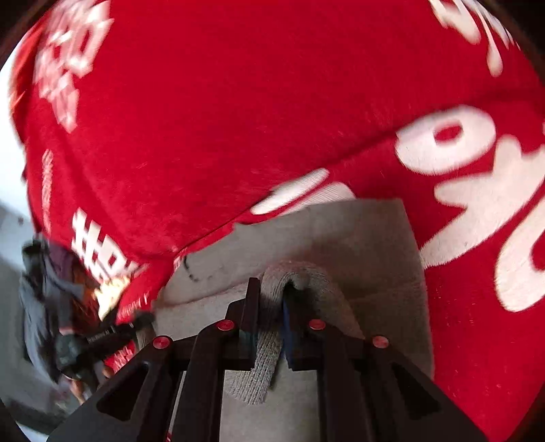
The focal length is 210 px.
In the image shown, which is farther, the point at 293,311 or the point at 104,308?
the point at 104,308

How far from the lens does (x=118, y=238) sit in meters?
0.396

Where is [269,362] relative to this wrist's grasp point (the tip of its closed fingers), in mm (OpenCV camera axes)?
(0, 43, -20)

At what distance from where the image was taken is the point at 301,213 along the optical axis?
0.671 feet

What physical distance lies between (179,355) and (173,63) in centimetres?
20.2

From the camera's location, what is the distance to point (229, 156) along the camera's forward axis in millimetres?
192

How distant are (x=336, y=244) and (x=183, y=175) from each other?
172 mm

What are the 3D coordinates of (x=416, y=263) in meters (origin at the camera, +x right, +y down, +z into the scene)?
(0.095, 0.020, 0.108)

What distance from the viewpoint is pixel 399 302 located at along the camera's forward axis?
102mm

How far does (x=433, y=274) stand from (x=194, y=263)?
30.7 cm

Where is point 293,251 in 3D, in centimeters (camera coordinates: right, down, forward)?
(2.4, 1.8, 19.1)

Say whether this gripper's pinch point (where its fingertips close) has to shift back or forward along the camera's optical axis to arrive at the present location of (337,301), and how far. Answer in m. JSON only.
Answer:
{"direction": "back", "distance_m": 0.022}

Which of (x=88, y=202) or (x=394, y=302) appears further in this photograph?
(x=88, y=202)

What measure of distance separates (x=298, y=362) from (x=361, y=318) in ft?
0.222

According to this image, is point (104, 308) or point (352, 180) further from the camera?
point (104, 308)

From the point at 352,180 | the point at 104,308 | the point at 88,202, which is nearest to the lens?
the point at 352,180

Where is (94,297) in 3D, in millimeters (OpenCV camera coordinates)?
(-669, 255, 578)

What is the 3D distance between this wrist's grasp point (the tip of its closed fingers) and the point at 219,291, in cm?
13.2

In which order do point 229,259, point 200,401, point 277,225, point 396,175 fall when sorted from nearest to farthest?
point 200,401, point 396,175, point 277,225, point 229,259

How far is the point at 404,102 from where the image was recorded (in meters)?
0.126

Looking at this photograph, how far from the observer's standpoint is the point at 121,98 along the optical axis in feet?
0.474

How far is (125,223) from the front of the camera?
31.0 centimetres

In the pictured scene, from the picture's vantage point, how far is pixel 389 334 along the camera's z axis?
97mm

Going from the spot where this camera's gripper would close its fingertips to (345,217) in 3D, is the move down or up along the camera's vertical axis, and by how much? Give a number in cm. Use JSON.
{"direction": "up", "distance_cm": 4.8}

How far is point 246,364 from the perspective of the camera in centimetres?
6.7

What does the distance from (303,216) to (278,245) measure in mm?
37

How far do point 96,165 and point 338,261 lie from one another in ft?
1.108
